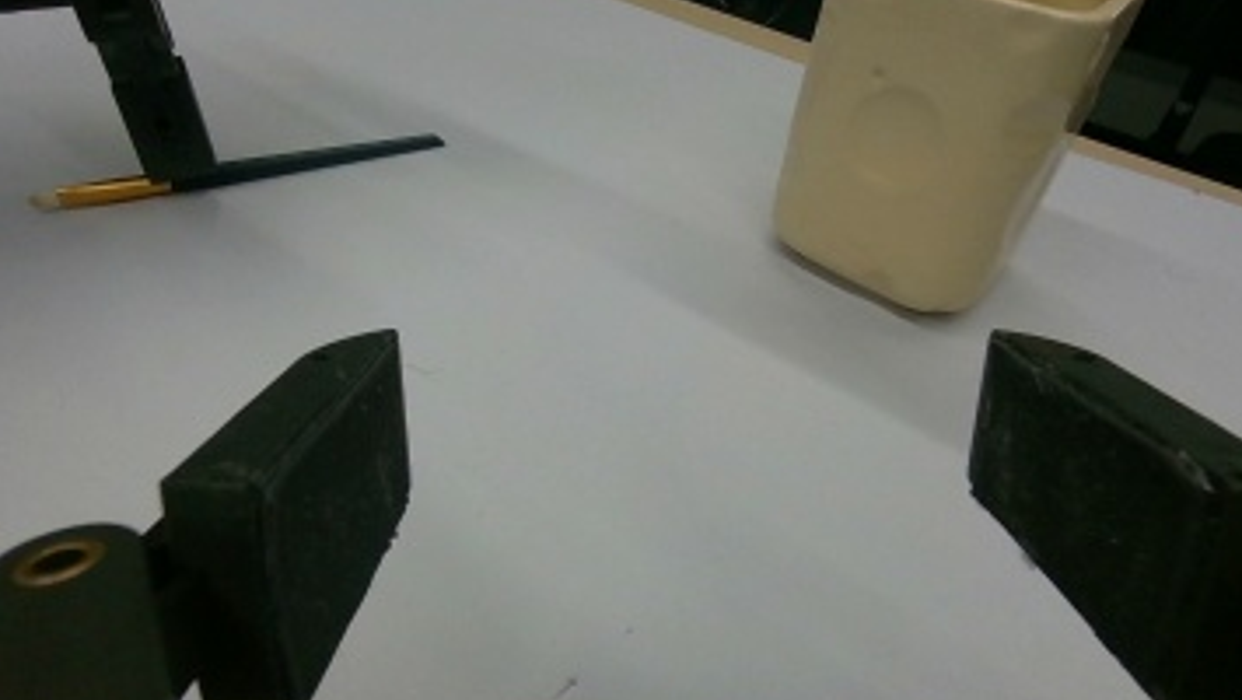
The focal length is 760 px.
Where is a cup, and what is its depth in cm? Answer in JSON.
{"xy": [932, 113], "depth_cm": 22.8}
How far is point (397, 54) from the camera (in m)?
0.407
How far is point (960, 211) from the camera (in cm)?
23.8
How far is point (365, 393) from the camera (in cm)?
8.1
